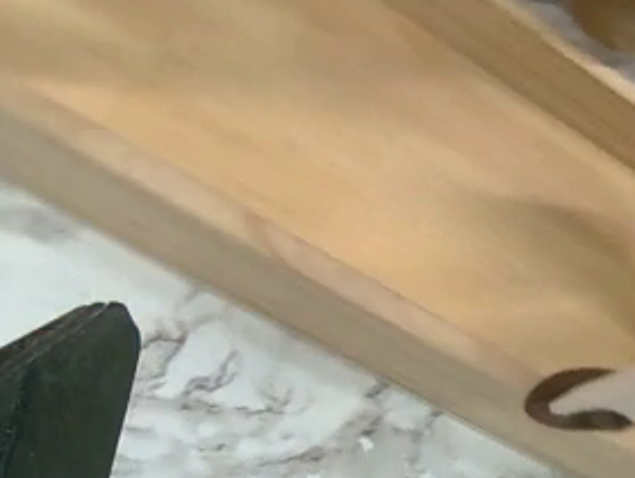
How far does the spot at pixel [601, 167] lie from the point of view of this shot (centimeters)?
56.3 centimeters
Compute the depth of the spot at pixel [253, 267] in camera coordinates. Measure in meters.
0.411 meters
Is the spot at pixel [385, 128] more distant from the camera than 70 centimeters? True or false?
False
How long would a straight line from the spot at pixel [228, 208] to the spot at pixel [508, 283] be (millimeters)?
183 millimeters
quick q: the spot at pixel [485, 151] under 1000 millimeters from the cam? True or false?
True
